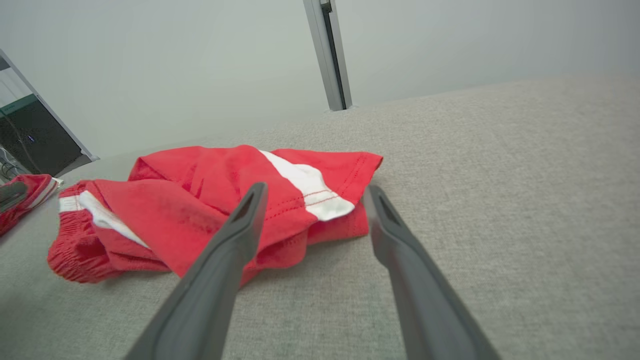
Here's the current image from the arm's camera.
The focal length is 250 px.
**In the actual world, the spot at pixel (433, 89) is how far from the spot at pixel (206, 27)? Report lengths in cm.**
~57.5 centimetres

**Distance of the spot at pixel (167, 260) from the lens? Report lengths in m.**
~0.157 metres

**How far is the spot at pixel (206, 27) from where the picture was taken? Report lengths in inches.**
~23.3 inches

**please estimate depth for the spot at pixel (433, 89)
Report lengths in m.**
~0.595 metres

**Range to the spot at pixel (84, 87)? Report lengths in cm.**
~76.3 centimetres

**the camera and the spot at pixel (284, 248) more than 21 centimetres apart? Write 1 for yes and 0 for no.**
0

